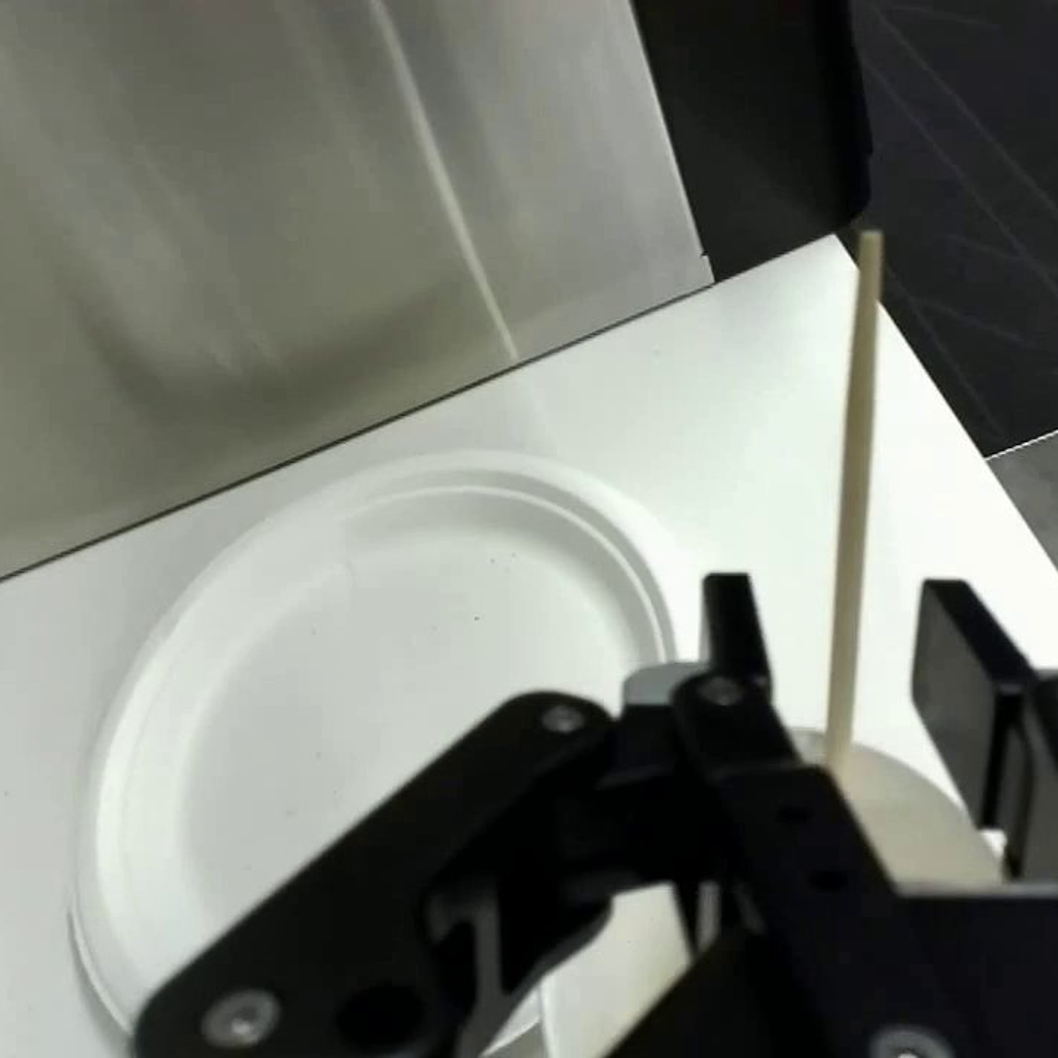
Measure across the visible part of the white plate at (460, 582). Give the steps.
Real size ~ 21.8 cm
Edge pixels: (78, 851), (618, 495)
Size in the image = sqrt((618 - 78)**2 + (851 - 495)**2) = 647 px
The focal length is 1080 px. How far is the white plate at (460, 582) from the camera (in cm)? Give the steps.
Distance = focal length * real size / size in the image = 1080 * 21.8 / 647 = 36.4 cm
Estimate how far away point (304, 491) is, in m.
0.455
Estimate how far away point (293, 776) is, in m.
0.371
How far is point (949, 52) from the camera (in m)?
1.919
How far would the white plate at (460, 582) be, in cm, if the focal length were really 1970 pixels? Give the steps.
Distance = focal length * real size / size in the image = 1970 * 21.8 / 647 = 66.4 cm
